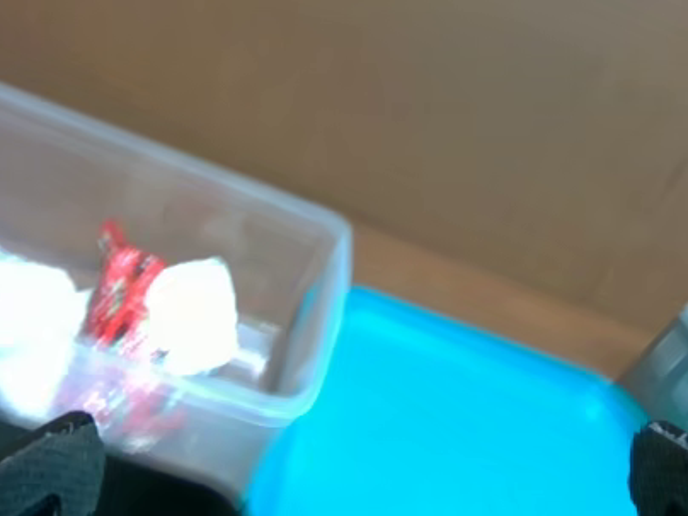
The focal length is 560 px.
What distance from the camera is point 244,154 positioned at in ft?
2.030

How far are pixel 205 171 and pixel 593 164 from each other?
0.416 meters

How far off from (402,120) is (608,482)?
38.2 centimetres

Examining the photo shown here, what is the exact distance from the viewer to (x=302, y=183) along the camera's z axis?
626mm

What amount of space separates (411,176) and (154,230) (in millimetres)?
312

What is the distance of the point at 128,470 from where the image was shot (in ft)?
0.751

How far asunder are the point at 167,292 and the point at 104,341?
5.8 centimetres

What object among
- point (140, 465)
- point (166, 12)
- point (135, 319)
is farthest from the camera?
point (166, 12)

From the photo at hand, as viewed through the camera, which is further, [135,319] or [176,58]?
[176,58]

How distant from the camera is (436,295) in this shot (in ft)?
1.776

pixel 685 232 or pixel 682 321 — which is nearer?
pixel 682 321

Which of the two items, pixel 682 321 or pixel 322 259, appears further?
pixel 682 321

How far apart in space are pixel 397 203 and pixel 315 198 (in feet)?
0.306

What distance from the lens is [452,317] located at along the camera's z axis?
516 millimetres

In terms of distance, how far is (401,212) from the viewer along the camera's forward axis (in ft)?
2.059

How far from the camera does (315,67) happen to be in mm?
564

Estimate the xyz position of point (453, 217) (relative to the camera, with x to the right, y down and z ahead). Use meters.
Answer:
(0.125, -0.046, 0.621)

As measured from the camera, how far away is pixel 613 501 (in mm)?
379

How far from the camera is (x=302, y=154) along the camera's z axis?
61.0 cm

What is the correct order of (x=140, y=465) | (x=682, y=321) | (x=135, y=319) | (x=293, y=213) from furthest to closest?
(x=682, y=321) → (x=293, y=213) → (x=135, y=319) → (x=140, y=465)

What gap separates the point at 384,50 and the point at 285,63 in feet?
0.336

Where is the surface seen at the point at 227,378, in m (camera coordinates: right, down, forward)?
(-0.071, 0.074, 0.346)

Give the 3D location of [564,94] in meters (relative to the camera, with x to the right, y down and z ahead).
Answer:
(0.223, -0.165, 0.544)
